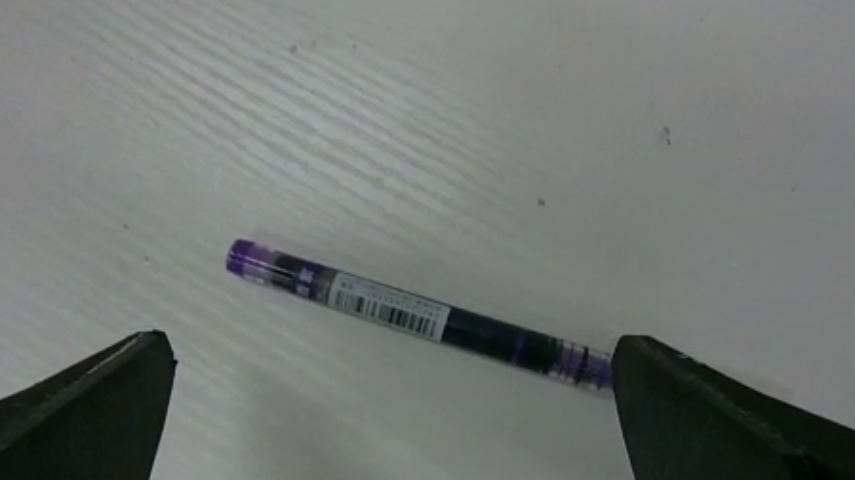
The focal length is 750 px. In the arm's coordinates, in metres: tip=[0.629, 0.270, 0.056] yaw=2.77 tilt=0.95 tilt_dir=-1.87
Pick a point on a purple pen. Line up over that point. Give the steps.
Purple pen: at (414, 311)
Where the gripper would land: (407, 342)
Error right in the picture ≈ 0.001 m
Error up in the picture ≈ 0.008 m
Picture right, in the arm's axes = (cos(yaw), sin(yaw)) = (cos(2.77), sin(2.77)) = (-0.932, 0.363)
Picture up, in the arm's axes = (-sin(yaw), cos(yaw)) = (-0.363, -0.932)
Move = error right × picture right + error up × picture up = 0.001 × (-0.932, 0.363) + 0.008 × (-0.363, -0.932) = (-0.004, -0.007) m
Target = tip + move = (0.629, 0.270) + (-0.004, -0.007) = (0.625, 0.263) m
Length of the move = √((-0.004)² + (-0.007)²) = 0.008 m
Already lined up (within 0.02 m)? 0.008 < 0.02, so yes
